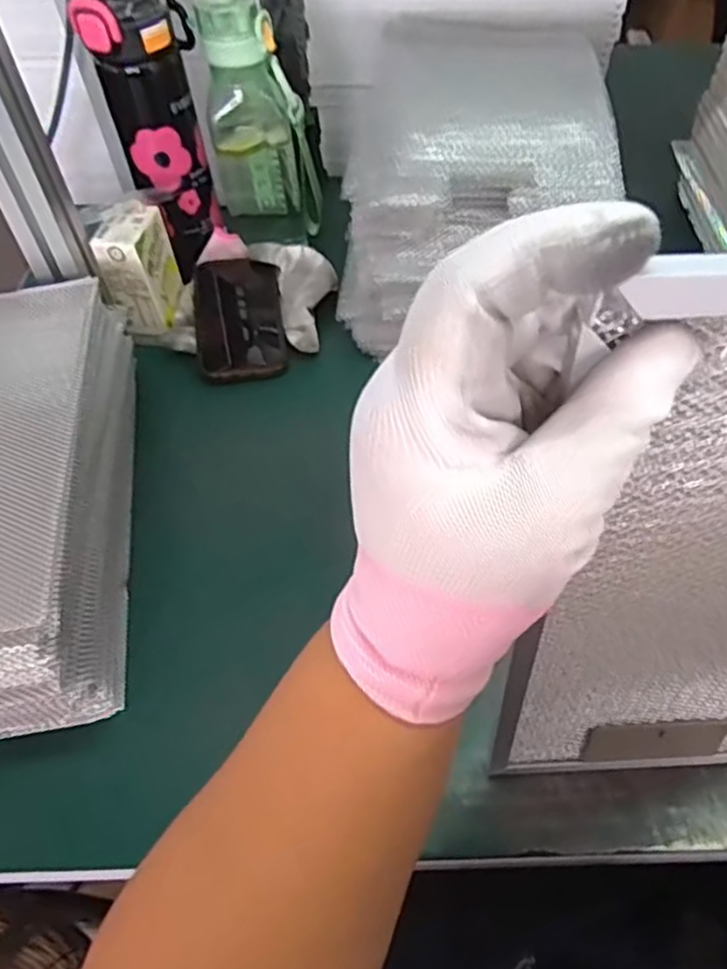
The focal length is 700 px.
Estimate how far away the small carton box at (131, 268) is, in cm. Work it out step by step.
Opposite edges: (117, 204), (159, 337)
Physical span: about 13.1 cm
Apparent span = sqrt((159 - 117)^2 + (337 - 204)^2) = 139 px
Distance from the camera = focal length * physical span / apparent span = 700 * 13.1 / 139 = 66.0 cm
